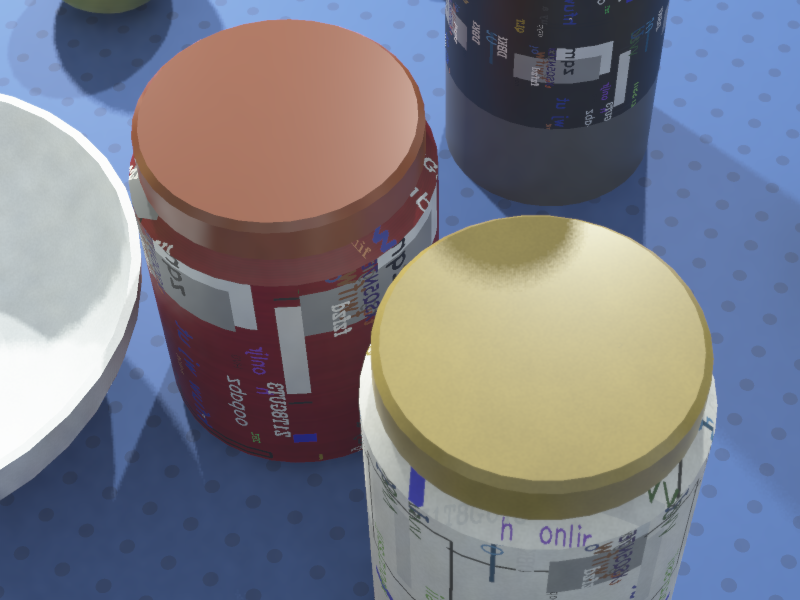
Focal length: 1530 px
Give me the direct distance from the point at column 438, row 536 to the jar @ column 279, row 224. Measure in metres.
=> 0.102
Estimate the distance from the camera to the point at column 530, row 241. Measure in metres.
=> 0.355
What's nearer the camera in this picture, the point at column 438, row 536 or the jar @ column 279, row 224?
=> point at column 438, row 536
